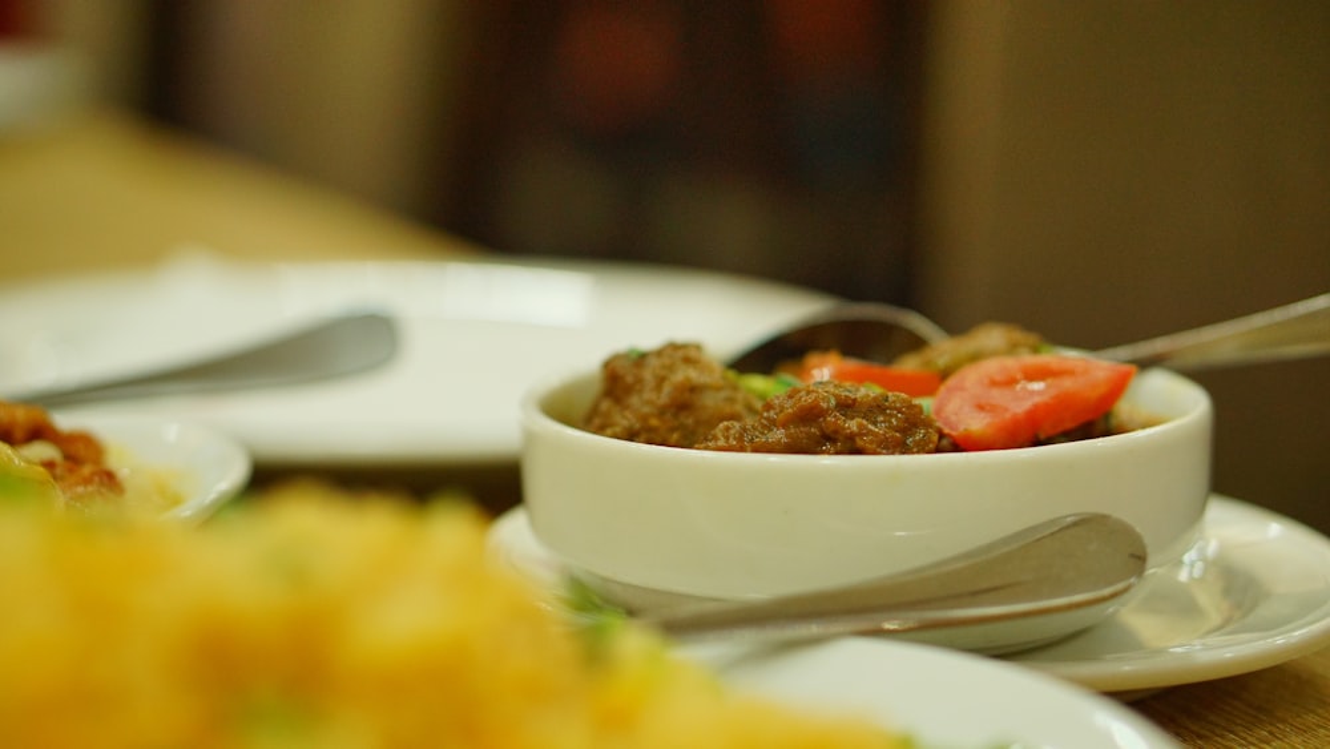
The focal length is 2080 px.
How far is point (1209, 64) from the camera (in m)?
0.58
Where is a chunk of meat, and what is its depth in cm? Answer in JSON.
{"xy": [830, 423], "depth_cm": 37.9}
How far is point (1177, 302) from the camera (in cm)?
59.1
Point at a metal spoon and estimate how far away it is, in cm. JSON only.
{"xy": [944, 590], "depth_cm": 34.8}
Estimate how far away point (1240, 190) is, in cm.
56.4
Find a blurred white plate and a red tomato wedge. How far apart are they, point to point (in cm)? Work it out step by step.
Blurred white plate: pixel (173, 458), depth ≈ 45.9 cm
Red tomato wedge: pixel (1026, 397), depth ≈ 39.0 cm
Offset across the image ≈ 17.7 cm
Depth offset = 45.9 − 39.0 = 6.9 cm
Total distance = √(offset across the image² + depth offset²) = √(17.7² + 6.9²) = 19.0 cm
